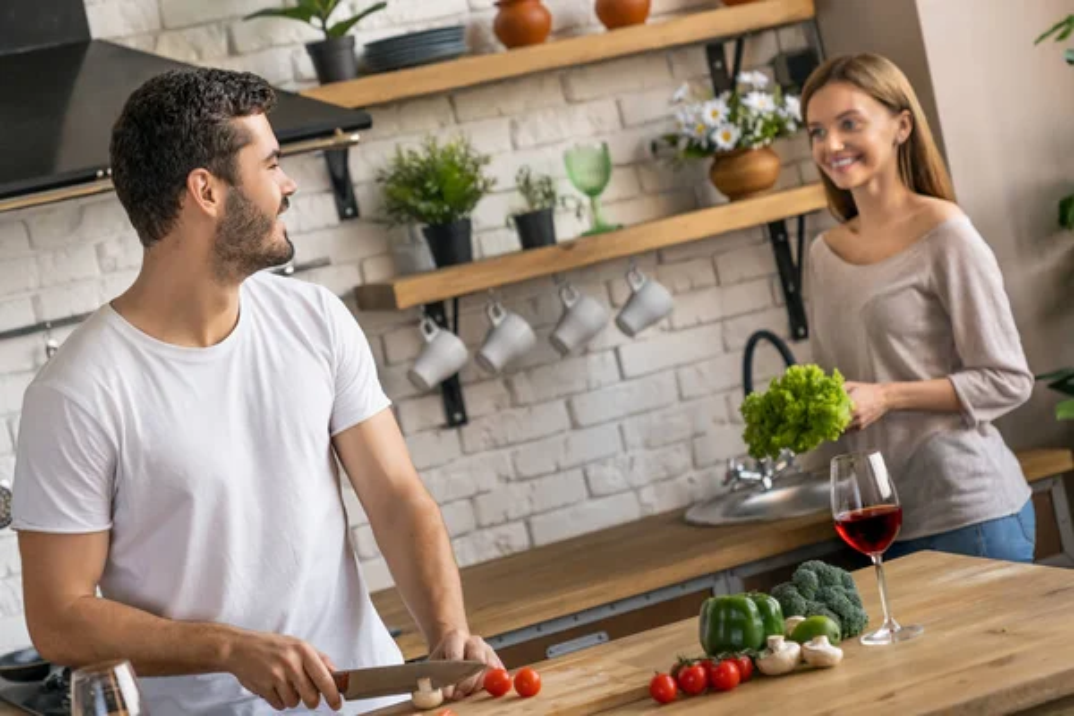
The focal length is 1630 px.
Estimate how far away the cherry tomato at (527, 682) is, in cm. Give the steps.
Endpoints: (526, 667), (526, 698)
True size ≈ 4.0 cm
Size in pixels = 698 - 667 = 31 px
Depth = focal length * true size / size in pixels = 1630 * 4.0 / 31 = 210.3 cm
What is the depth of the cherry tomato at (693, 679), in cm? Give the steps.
Endpoints: (694, 663), (693, 695)
True size ≈ 4.0 cm
Size in pixels = sqrt((694 - 693)^2 + (695 - 663)^2) = 32 px
Depth = focal length * true size / size in pixels = 1630 * 4.0 / 32 = 203.8 cm
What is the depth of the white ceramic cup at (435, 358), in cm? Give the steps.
Endpoints: (452, 331), (415, 388)
True size ≈ 16.2 cm
Size in pixels = sqrt((452 - 415)^2 + (388 - 331)^2) = 68 px
Depth = focal length * true size / size in pixels = 1630 * 16.2 / 68 = 388.3 cm
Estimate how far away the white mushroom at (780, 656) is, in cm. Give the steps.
Endpoints: (755, 659), (801, 659)
True size ≈ 5.7 cm
Size in pixels = 801 - 755 = 46 px
Depth = focal length * true size / size in pixels = 1630 * 5.7 / 46 = 202.0 cm
